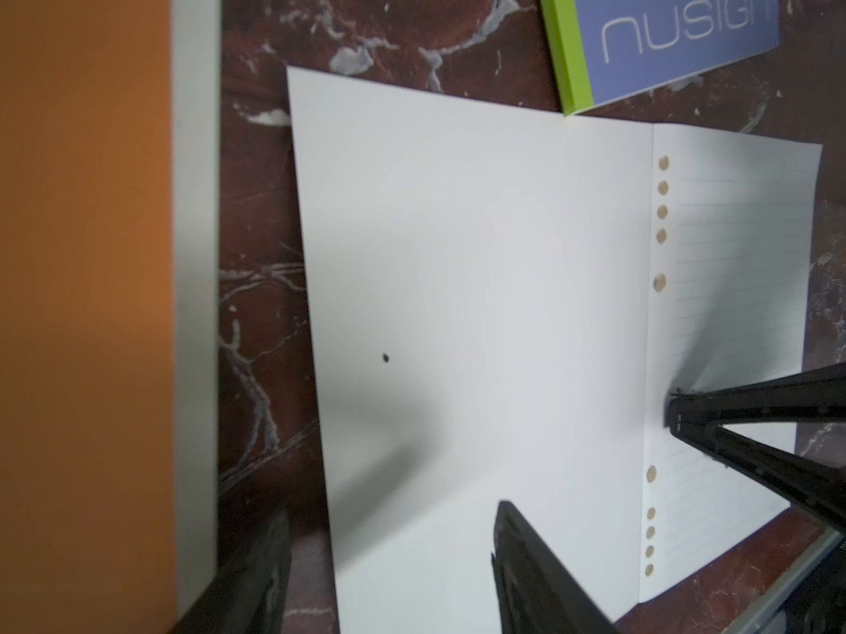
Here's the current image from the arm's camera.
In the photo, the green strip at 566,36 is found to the right of the gripper.
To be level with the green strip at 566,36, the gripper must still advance 3.5 inches.
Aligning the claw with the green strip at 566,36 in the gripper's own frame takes 2.4 inches right and 4.5 inches up.
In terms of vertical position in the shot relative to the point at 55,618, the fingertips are further up.
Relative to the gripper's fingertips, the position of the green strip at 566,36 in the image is higher.
